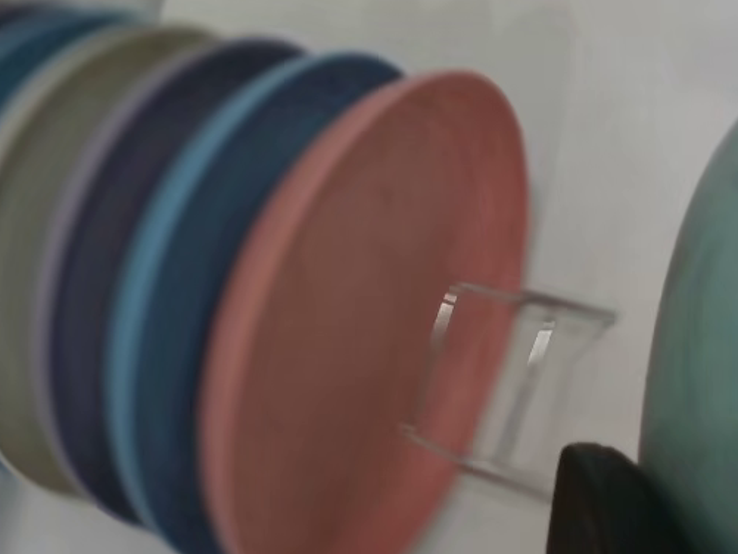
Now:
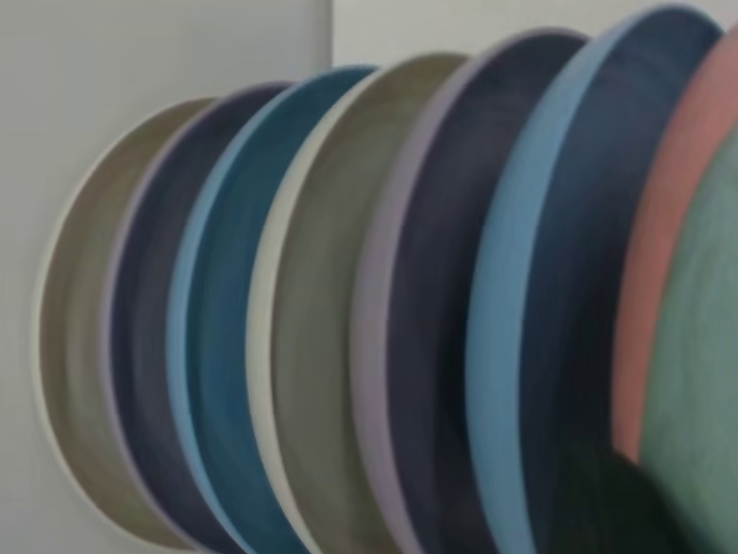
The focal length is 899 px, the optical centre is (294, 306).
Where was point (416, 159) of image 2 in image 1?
[133, 99]
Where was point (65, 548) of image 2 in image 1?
out of view
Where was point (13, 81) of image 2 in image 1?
out of view
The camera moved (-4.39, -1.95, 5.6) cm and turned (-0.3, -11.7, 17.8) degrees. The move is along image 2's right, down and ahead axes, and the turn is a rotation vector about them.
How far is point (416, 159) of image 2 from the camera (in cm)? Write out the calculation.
Same point in image 1: (133, 99)
Lens distortion: small
With the camera's turn undone = (133, 99) rotated by (0.3, 11.7, -17.8) degrees = (260, 129)
Disparity in x = 260 - 416 = -156 px
Pixels from centre = 260 - 294 = -34 px
Depth = (focal length * move right - pixels from centre * move ahead) / disparity = (899 * (-4.39) - (-34) * 5.6) / (-156) = (-3946.61 - (-190.4)) / (-156) = -3756.21 / (-156) = 24.1 cm
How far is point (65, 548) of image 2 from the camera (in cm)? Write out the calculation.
Same point in image 1: out of view, so can't triangulate
Depth ~ 37.9 cm
